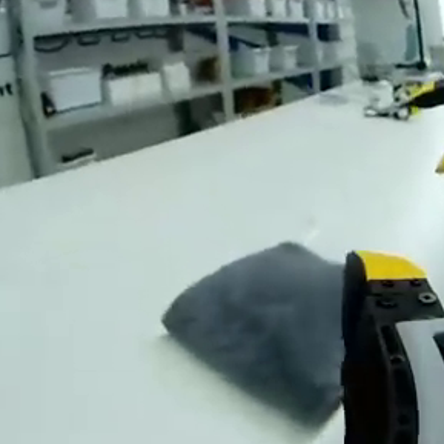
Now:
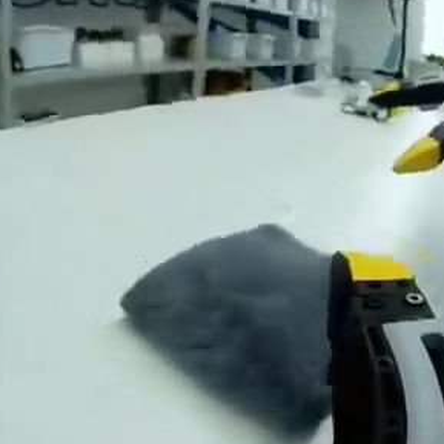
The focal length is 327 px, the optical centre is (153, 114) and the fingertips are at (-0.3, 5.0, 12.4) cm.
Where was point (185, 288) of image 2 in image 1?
[214, 302]
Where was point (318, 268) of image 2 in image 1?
[334, 276]
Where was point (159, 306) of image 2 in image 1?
[193, 320]
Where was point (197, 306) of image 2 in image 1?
[224, 317]
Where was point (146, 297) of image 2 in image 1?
[183, 313]
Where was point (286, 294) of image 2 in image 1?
[303, 301]
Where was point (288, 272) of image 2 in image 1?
[305, 282]
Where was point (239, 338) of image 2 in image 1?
[261, 341]
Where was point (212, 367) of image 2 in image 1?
[240, 369]
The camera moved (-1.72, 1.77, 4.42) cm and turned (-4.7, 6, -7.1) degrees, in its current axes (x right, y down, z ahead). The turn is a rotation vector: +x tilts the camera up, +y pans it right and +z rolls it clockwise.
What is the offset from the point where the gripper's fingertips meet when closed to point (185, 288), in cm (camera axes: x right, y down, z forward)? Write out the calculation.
Same point in image 1: (214, 302)
Lens distortion: too large to triangulate
Estimated depth ≈ 22.8 cm
Right of the camera ≈ 2.5 cm
Down from the camera ≈ 13.5 cm
Offset = (right, down, depth) - fingertips = (2.5, 13.5, 22.8) - (-0.3, 5.0, 12.4) = (2.8, 8.5, 10.4) cm
Would closing now pinch that exact spot? no
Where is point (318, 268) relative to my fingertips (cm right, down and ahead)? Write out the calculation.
Same point in image 1: (334, 276)
Lens distortion: too large to triangulate
Estimated depth ≈ 24.1 cm
Right of the camera ≈ 14.8 cm
Down from the camera ≈ 13.7 cm
Offset = (right, down, depth) - fingertips = (14.8, 13.7, 24.1) - (-0.3, 5.0, 12.4) = (15.1, 8.7, 11.7) cm
Would closing now pinch that exact spot? no
